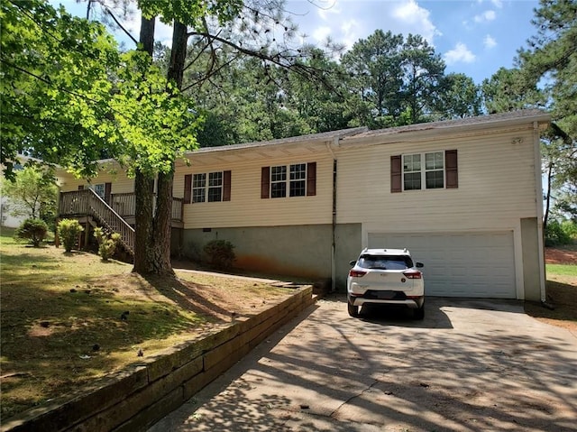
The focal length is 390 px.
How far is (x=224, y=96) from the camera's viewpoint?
13531 millimetres

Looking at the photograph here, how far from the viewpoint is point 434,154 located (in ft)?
43.6

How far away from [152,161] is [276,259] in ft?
30.8

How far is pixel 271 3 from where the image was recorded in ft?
32.4

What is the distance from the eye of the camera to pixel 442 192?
1299cm

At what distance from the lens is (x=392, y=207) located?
13.6 m

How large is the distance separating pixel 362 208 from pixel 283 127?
1727cm

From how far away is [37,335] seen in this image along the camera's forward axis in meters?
4.28

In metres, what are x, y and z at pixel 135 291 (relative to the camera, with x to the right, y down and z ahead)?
(-2.84, 1.41, 7.23)

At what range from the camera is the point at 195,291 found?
8039mm

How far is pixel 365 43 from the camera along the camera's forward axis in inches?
1613

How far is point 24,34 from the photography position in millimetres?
3963

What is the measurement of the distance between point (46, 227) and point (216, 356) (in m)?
12.7

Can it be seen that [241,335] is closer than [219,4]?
Yes

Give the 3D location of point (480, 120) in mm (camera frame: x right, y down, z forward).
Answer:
(6492, -3238, 13195)

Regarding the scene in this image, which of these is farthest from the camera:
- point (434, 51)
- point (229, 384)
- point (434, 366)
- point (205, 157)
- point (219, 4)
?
point (434, 51)

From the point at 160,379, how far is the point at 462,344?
17.3 ft

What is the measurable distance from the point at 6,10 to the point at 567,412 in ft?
22.1

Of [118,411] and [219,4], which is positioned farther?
[219,4]

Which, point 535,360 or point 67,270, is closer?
point 535,360

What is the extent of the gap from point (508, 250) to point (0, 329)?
12769mm

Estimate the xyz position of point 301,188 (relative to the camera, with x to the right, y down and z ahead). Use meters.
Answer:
(0.51, -1.06, 15.20)

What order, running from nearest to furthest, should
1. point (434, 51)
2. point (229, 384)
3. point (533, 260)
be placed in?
1. point (229, 384)
2. point (533, 260)
3. point (434, 51)
